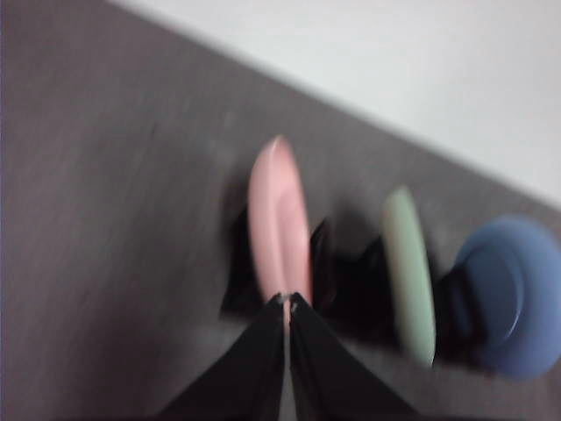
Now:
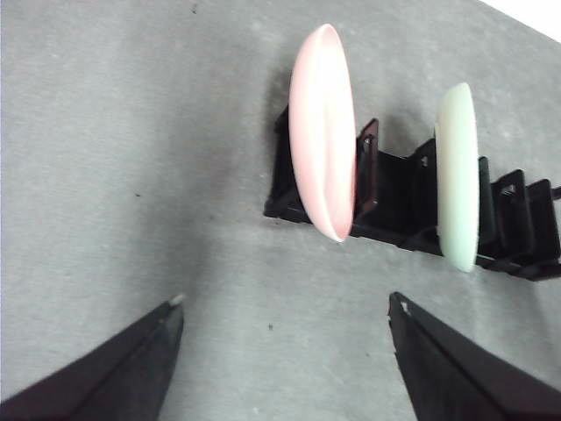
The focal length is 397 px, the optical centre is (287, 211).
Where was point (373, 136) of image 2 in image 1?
[326, 235]
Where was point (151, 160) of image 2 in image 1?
[101, 264]
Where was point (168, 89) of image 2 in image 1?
[125, 196]
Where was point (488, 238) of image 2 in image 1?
[443, 331]
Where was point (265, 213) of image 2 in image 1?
[221, 316]
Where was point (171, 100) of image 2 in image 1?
[127, 206]
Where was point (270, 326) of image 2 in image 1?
out of view
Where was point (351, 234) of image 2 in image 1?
hidden
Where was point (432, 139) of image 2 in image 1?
[378, 239]
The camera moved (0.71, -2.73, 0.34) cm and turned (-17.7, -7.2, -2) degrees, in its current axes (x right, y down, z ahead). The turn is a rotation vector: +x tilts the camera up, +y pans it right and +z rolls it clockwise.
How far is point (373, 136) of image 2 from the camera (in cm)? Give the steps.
Same point in image 1: (326, 235)
Lens distortion: small
With the camera's turn undone = (326, 235) rotated by (17.7, 7.2, 2) degrees = (381, 112)
Parallax in y = 112 - 136 = -24 px
Pixels from centre = 112 - 211 = -99 px
Depth = (focal length * move down - pixels from centre * move ahead) / parallax = (397 * (-2.73) - (-99) * 0.34) / (-24) = (-1083.81 - (-33.66)) / (-24) = -1050.15 / (-24) = 43.8 cm
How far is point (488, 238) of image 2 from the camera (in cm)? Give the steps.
Same point in image 1: (443, 331)
Lens distortion: small
With the camera's turn undone = (443, 331) rotated by (17.7, 7.2, 2) degrees = (493, 214)
Parallax in y = 214 - 238 = -24 px
Pixels from centre = 214 - 211 = 3 px
Depth = (focal length * move down - pixels from centre * move ahead) / parallax = (397 * (-2.73) - 3 * 0.34) / (-24) = (-1083.81 - 1.02) / (-24) = -1084.83 / (-24) = 45.2 cm
